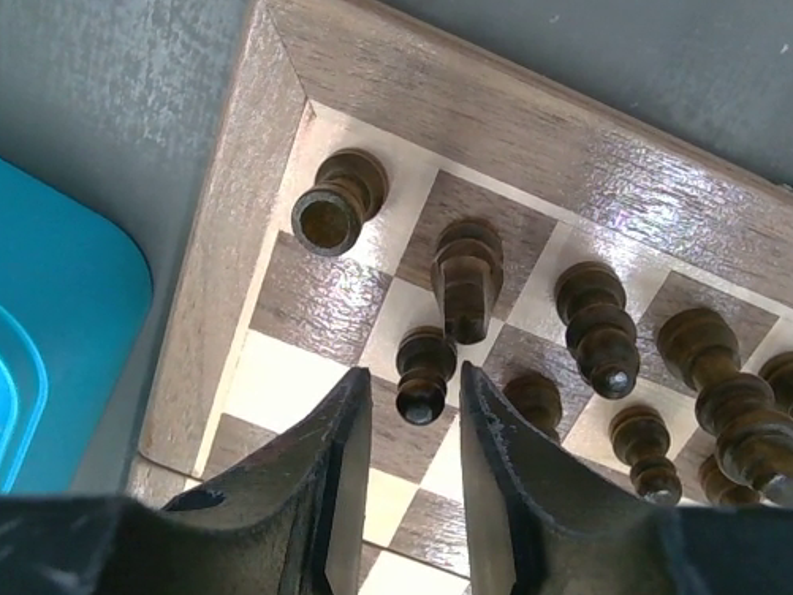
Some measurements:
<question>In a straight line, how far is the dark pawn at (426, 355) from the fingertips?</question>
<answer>6 mm.</answer>
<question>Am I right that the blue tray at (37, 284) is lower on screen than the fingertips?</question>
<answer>No.</answer>
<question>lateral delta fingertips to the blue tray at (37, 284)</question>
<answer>Left: 92 mm.</answer>
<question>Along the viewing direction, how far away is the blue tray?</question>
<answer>148 mm.</answer>
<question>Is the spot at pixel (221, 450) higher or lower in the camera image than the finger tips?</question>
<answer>Lower.</answer>
